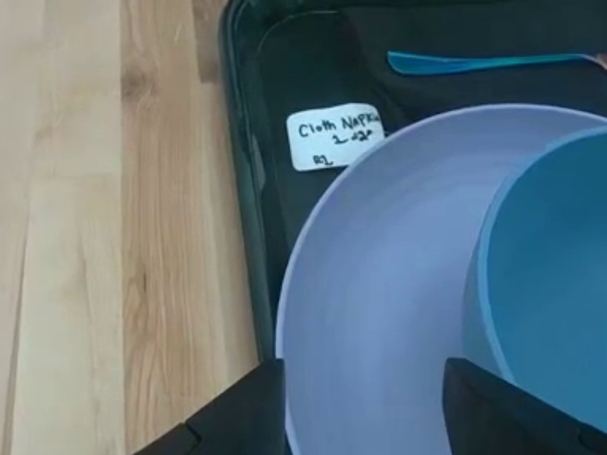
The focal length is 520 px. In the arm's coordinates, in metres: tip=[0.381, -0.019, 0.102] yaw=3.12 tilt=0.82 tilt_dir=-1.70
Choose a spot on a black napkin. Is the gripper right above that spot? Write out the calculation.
Black napkin: pixel (473, 86)
Going straight down, the gripper lands at: (320, 442)
Error right in the image ≈ 0.091 m
Error up in the image ≈ 0.206 m
Image right, in the arm's axes = (cos(yaw), sin(yaw)) = (cos(3.12), sin(3.12)) = (-1.000, 0.022)
Image up, in the arm's axes = (-sin(yaw), cos(yaw)) = (-0.022, -1.000)
Move = error right × image right + error up × image up = 0.091 × (-1.000, 0.022) + 0.206 × (-0.022, -1.000) = (-0.096, -0.204) m
Goal = tip + move = (0.381, -0.019) + (-0.096, -0.204) = (0.285, -0.223) m
Distance to move = √((-0.096)² + (-0.204)²) = 0.225 m
Lined up (within 0.02 m)? 0.225 ≥ 0.02, so no
